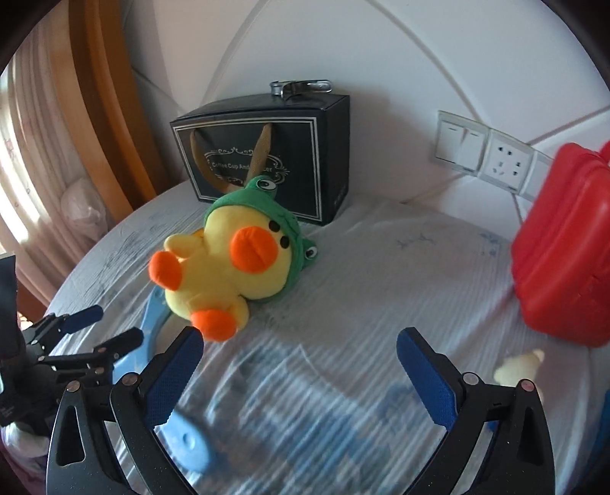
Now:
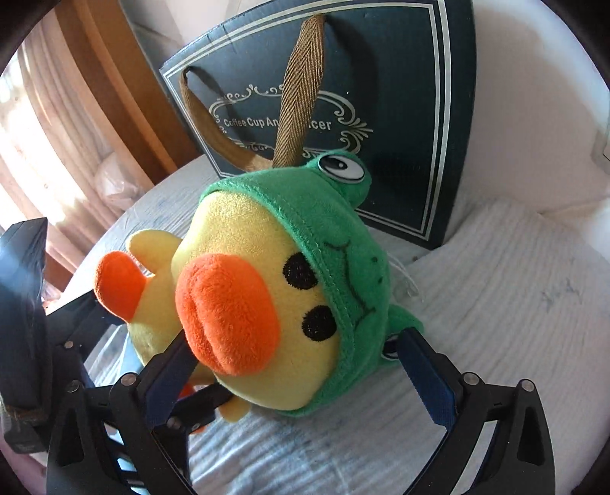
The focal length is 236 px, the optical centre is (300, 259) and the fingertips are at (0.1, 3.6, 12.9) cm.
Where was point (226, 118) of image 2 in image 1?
[213, 162]
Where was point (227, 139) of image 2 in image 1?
[213, 174]
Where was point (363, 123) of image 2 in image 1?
[285, 168]
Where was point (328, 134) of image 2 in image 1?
[270, 173]
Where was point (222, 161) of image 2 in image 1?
[208, 187]
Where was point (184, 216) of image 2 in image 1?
[176, 223]
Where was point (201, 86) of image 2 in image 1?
[202, 141]
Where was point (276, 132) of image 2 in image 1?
[246, 172]
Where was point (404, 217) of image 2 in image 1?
[306, 211]
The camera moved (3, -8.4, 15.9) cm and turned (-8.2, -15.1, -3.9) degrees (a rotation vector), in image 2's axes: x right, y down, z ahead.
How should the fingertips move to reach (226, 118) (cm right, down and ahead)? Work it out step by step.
Match in image 1: (213, 162)
Lens distortion: noticeable, but triangulation still works here
With the camera's turn undone = (213, 162) rotated by (8.2, 15.1, 3.9) degrees = (283, 123)
Shift in x = 283 - 226 = 57 px
Pixels from centre = 283 - 300 = -17 px
Depth = (focal length * move right - pixels from centre * move ahead) / shift = (236 * 3 - (-17) * 15.9) / 57 = (708 - (-270.3)) / 57 = 978.3 / 57 = 17.2 cm
Right of the camera ~ -6.4 cm
Down from the camera ~ -12.4 cm
From the fingertips = (right, down, depth) - fingertips = (-6.4, -12.4, 17.2) - (0.1, 3.6, 12.9) = (-6.5, -16.0, 4.3) cm
Between the fingers? no
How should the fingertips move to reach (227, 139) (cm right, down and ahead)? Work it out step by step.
Match in image 1: (213, 174)
Lens distortion: too large to triangulate
Estimated depth ~ 19.1 cm
Right of the camera ~ -6.7 cm
Down from the camera ~ -11.2 cm
From the fingertips = (right, down, depth) - fingertips = (-6.7, -11.2, 19.1) - (0.1, 3.6, 12.9) = (-6.8, -14.8, 6.2) cm
Between the fingers? no
